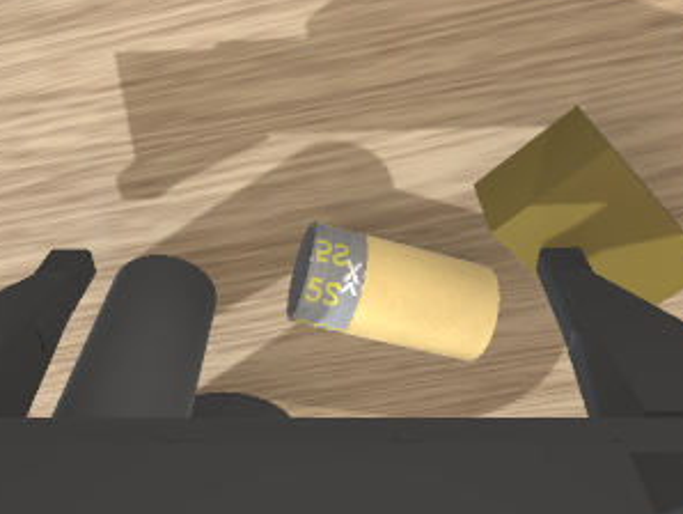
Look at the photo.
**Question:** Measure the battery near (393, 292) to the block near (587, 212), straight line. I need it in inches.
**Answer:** 1.9 inches

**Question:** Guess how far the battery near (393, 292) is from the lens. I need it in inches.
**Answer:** 5.8 inches

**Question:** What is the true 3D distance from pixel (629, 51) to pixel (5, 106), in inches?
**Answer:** 5.7 inches

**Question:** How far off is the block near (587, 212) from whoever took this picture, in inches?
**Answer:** 5.4 inches

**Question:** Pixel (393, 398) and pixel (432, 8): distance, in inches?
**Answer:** 5.2 inches

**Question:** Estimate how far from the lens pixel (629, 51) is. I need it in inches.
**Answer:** 5.3 inches

